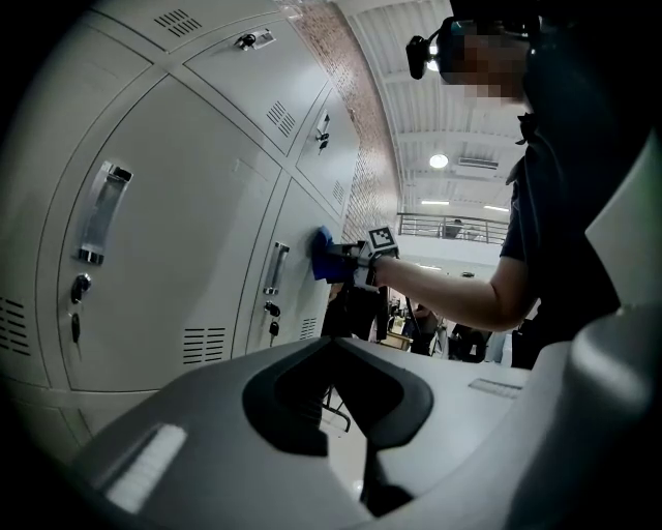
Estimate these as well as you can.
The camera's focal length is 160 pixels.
What's the camera depth reading for the spot at pixel column 422, row 136? (in metres) Round it.
3.40 meters
what is distance of the spot at pixel column 269, row 269 to the camera
(in metres) Round it.
0.30 meters
how much deeper in the frame is the spot at pixel column 468, row 248 than the spot at pixel column 253, row 183
(in metres) Round it.
4.35 meters
How far do you reckon the spot at pixel column 422, row 136 is from the spot at pixel column 253, row 183? (in metres) Round it.
5.52 meters
From the spot at pixel column 364, row 283, how far is the spot at pixel column 248, row 274? (in metres) Round it.
0.25 meters
Which is further into the scene, the spot at pixel column 364, row 283 or the spot at pixel column 248, row 274?
the spot at pixel column 364, row 283
How far away does the spot at pixel column 421, row 144 sit from the point where this was shot? (in metres) Round it.
3.64 meters
